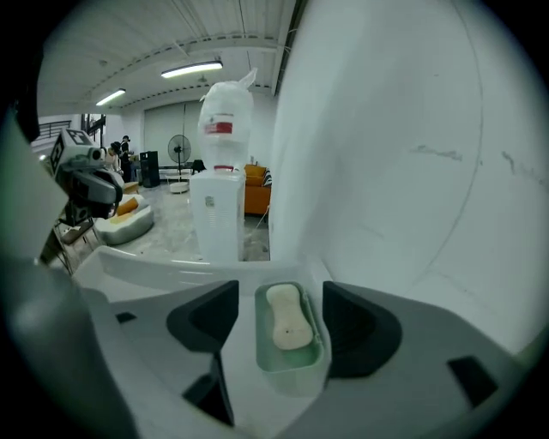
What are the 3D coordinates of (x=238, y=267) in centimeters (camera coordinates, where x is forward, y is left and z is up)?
(22.5, 7.2, -9.1)

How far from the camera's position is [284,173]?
33.02 inches

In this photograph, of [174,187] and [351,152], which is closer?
[351,152]

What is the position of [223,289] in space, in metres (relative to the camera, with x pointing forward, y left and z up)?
(0.069, 0.032, -0.043)

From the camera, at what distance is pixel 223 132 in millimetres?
554

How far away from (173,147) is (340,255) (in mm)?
4218

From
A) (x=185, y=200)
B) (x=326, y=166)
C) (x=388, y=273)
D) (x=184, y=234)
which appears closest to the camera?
(x=388, y=273)

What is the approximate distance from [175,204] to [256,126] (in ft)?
9.79

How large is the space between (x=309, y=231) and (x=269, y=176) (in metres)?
1.81

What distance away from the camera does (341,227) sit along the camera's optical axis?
0.20 m

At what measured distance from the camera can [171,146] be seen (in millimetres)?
2589

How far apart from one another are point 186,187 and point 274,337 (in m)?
3.33

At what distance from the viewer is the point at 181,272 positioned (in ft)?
0.62

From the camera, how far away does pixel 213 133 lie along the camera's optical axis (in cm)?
54.8

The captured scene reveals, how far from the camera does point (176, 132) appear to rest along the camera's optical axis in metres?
2.94

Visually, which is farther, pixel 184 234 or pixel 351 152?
pixel 184 234

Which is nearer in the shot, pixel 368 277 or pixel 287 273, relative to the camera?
pixel 368 277

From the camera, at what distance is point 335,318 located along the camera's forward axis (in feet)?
0.22

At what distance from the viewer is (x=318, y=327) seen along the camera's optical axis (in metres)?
0.13

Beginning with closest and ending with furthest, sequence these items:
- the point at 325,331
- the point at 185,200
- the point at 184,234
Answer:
the point at 325,331 < the point at 184,234 < the point at 185,200

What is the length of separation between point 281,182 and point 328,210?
0.73 metres

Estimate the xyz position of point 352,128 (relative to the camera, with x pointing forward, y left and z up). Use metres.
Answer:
(0.166, -0.122, 0.145)

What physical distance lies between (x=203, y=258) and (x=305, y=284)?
0.91 m
